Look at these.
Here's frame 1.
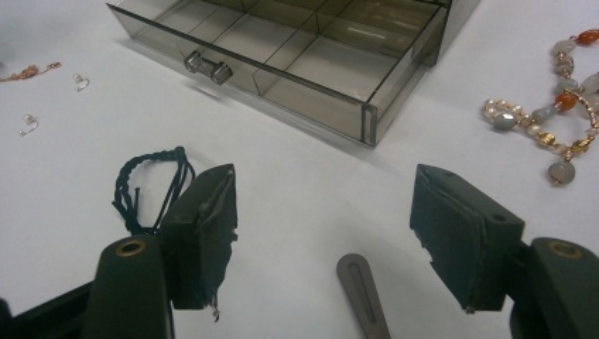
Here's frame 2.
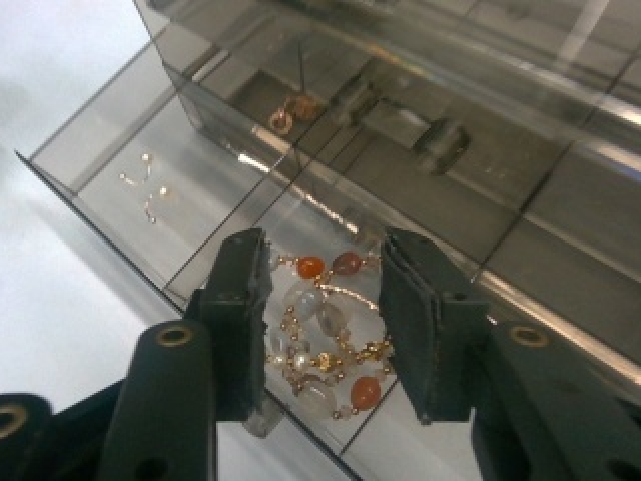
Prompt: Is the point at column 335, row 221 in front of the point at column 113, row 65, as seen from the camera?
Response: Yes.

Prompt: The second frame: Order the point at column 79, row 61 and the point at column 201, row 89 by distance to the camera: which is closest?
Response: point at column 201, row 89

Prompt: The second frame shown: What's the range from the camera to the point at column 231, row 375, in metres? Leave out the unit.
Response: 0.075

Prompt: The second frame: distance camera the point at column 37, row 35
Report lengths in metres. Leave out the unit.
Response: 0.272

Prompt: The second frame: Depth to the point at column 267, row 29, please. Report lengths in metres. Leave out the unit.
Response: 0.123

